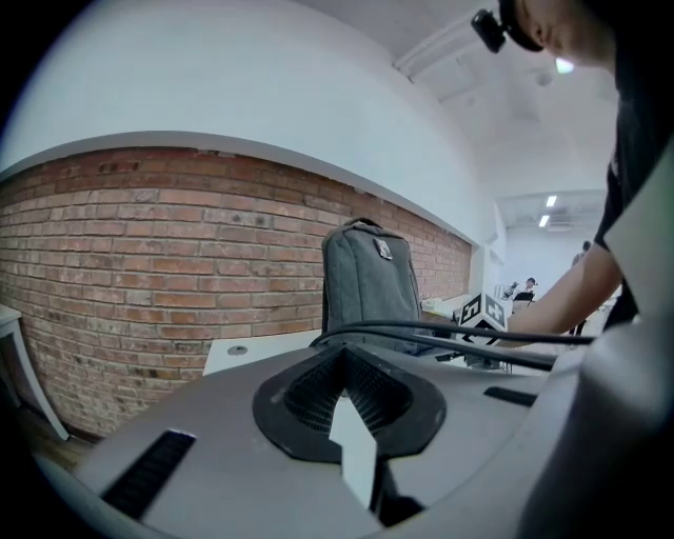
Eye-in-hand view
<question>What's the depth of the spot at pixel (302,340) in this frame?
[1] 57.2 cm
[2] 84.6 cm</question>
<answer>1</answer>
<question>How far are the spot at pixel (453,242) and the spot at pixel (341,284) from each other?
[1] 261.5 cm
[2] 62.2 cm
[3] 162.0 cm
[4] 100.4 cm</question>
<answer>3</answer>
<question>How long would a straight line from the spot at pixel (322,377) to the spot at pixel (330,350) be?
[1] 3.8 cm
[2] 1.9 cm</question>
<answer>2</answer>
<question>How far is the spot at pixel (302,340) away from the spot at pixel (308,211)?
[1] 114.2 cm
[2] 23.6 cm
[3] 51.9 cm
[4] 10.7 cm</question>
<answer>3</answer>
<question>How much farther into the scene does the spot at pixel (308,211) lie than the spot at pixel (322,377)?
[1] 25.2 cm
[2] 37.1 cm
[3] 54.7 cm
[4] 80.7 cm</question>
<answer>3</answer>
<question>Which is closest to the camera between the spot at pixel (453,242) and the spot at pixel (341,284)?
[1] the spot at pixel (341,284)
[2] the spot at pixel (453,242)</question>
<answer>1</answer>
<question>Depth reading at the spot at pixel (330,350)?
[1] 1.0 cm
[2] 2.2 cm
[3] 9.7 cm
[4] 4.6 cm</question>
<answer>3</answer>
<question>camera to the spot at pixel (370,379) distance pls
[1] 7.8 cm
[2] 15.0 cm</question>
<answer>1</answer>
